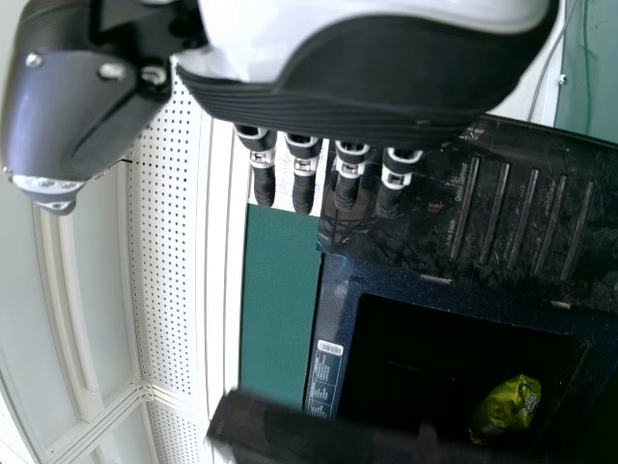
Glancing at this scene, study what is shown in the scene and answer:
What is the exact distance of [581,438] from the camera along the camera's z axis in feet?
0.773

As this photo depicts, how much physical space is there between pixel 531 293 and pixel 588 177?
0.251 feet

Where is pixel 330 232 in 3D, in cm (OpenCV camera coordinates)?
(-0.3, 0.4, 22.6)

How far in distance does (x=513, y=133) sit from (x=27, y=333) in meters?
0.851

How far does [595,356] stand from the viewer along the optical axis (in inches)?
8.77

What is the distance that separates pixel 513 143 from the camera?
0.182m

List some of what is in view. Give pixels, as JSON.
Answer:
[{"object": "green-yellow biscuit packet", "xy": [506, 407]}]

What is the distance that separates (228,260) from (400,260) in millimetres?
624

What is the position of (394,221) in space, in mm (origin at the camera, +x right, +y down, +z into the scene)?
(35, -3, 211)

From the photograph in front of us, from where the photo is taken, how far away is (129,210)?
814mm

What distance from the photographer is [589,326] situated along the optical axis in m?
0.219

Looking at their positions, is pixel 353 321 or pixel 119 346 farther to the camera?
pixel 119 346

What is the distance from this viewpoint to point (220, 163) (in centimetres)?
72.5

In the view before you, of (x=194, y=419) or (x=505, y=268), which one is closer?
(x=505, y=268)

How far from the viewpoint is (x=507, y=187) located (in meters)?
0.187

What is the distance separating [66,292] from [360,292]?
724mm

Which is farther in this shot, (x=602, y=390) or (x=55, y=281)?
(x=55, y=281)

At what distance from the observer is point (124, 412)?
34.10 inches
